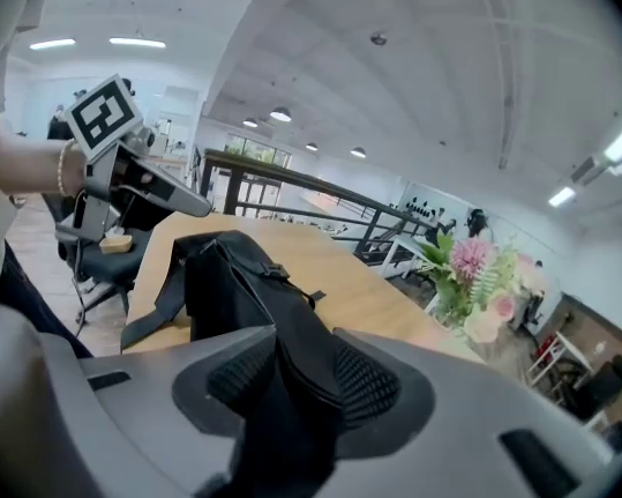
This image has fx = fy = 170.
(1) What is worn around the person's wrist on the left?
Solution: A beaded bracelet
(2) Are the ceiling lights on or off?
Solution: The ceiling lights are on.
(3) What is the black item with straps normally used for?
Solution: It is normally used for carrying belongings.
(4) Which is further into the scene, the bag located at (233, 277) or pixel (458, 171)?
Solution: pixel (458, 171)
